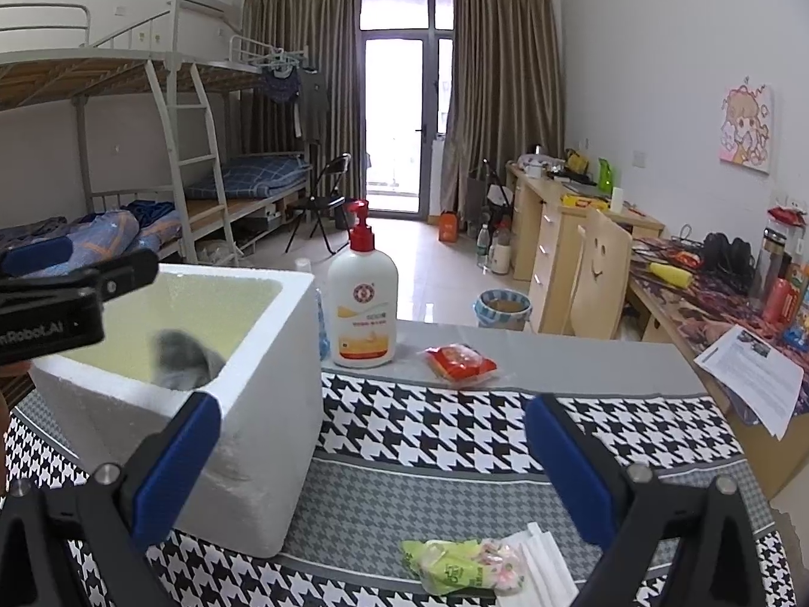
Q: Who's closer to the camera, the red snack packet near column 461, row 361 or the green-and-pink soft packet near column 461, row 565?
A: The green-and-pink soft packet.
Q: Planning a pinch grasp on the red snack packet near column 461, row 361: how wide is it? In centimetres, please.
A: 6.6cm.
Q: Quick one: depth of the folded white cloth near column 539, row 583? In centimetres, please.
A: 17.3cm.
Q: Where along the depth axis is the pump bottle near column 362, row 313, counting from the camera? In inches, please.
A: 15.7in.
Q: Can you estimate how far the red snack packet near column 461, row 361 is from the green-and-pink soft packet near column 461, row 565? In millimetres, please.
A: 247mm.
